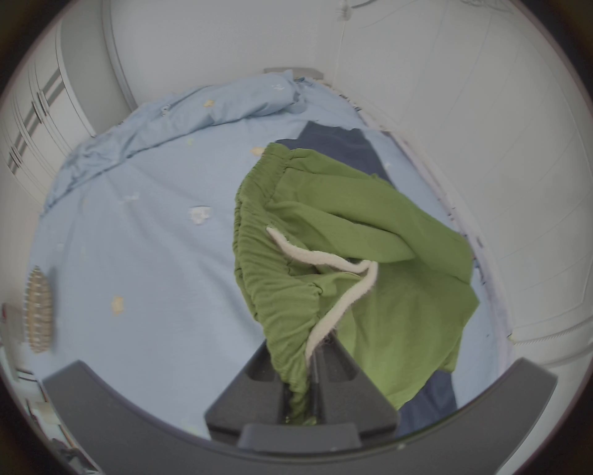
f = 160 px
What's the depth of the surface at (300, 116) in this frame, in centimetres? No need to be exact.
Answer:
42 cm
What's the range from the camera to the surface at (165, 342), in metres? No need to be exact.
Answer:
0.16 m
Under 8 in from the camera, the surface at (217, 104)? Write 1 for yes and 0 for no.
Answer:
0
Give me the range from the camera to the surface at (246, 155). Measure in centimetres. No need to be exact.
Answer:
32 cm
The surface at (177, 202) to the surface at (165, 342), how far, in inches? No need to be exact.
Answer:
10 in
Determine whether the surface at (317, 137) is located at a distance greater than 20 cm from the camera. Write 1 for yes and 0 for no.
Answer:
1
